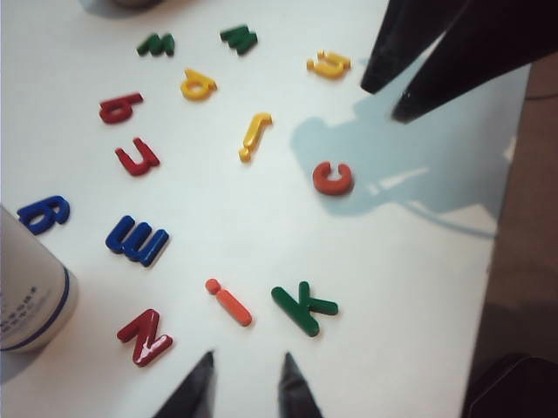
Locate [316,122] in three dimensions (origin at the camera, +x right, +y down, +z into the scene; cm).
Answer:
(2.0, -6.1, 27.4)

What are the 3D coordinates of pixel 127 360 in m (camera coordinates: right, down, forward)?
(-0.080, 0.076, 0.202)

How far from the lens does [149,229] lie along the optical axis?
0.788 ft

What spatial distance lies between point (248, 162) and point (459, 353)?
16.3cm

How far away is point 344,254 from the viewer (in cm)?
21.7

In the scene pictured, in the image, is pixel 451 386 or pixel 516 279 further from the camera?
pixel 516 279

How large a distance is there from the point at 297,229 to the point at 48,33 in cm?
33.5

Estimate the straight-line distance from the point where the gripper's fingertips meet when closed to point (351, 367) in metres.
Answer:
0.106

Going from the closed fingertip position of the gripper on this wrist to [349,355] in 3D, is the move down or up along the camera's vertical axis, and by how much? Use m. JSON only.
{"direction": "down", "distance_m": 0.032}

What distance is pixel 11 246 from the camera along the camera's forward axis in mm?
171

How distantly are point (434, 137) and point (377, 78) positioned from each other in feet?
0.255

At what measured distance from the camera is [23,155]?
294mm

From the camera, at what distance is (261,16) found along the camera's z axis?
351 mm

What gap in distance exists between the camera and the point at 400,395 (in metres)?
0.177

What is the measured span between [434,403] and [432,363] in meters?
0.017

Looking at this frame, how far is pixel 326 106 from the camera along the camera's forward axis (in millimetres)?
281

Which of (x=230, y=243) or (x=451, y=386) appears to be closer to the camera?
(x=451, y=386)

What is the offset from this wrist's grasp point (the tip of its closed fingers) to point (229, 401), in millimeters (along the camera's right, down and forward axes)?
(-17, 51, 90)

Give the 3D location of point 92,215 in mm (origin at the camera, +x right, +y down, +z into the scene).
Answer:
(-124, 4, 255)

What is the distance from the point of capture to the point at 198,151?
0.899 ft

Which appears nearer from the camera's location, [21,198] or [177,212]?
[177,212]

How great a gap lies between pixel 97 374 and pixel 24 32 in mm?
359

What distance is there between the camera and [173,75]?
32.3cm

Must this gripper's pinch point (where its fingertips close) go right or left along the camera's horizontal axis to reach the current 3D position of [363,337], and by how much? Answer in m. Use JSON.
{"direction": "right", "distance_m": 0.046}

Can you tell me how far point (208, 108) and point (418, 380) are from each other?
0.225 metres

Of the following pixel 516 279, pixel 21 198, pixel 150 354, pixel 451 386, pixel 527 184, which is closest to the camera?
pixel 451 386

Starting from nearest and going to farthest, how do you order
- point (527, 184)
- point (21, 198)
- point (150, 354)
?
point (150, 354), point (21, 198), point (527, 184)
